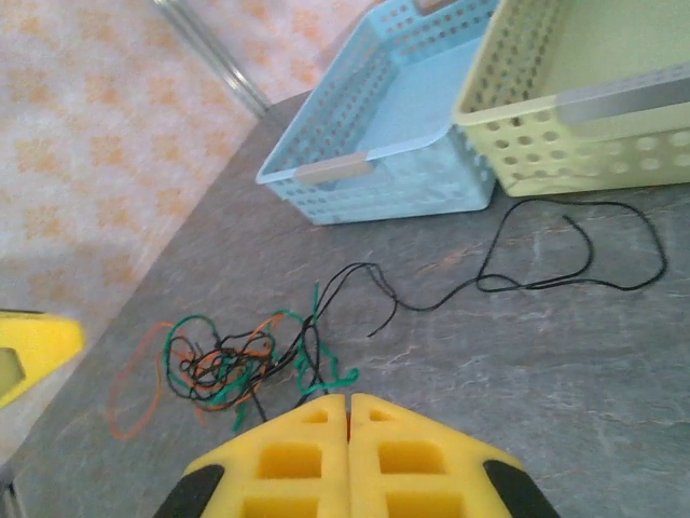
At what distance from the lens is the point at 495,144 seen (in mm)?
261

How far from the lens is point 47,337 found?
8.95 inches

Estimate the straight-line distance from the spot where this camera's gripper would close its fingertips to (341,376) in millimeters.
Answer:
218

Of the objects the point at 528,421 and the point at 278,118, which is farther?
the point at 278,118

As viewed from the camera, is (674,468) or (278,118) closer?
(674,468)

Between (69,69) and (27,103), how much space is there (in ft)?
0.259

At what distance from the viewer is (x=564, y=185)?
0.269 meters

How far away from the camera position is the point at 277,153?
41.3cm

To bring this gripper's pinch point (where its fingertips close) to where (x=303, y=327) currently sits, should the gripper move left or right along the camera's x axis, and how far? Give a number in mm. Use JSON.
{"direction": "left", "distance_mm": 38}

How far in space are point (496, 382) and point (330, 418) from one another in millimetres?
181

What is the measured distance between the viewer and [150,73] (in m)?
0.697

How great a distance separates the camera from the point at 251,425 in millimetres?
329

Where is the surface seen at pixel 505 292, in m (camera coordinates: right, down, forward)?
(0.098, 0.024, 0.265)

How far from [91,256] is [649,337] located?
70.6 centimetres

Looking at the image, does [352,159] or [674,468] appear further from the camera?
[352,159]

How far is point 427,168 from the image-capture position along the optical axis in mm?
294

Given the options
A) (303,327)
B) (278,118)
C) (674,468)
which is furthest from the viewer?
(278,118)

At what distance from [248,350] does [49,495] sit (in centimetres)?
29.3

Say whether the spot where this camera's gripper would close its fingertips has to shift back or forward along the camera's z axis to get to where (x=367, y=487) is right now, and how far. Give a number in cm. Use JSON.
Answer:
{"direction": "back", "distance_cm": 3.5}

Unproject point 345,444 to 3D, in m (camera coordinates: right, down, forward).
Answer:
(-0.001, 0.031, 0.069)

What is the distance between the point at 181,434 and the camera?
375 mm

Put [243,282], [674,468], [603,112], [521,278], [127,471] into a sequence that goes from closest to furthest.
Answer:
[674,468]
[603,112]
[521,278]
[127,471]
[243,282]

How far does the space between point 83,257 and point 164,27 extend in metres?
0.406

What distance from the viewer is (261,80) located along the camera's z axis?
786 mm

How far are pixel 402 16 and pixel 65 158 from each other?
1.705 ft

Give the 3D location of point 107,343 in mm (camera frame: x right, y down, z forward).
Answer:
(-348, 126, 600)

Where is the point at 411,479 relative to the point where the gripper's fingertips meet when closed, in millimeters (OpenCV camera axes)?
(8, -3, -34)
